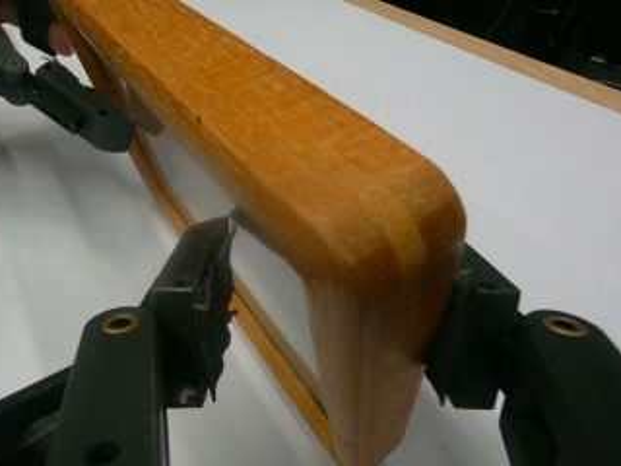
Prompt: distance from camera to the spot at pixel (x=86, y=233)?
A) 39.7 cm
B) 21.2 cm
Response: B

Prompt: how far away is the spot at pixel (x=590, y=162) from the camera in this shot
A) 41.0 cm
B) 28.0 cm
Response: B

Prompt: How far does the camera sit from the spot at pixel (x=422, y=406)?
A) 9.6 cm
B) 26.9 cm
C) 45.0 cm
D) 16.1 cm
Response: D

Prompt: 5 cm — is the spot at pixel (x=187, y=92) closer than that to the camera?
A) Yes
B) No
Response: B

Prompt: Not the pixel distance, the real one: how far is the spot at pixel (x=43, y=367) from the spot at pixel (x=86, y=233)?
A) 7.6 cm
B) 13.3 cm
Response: A

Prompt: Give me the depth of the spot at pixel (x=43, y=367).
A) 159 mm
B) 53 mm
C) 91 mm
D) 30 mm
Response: A

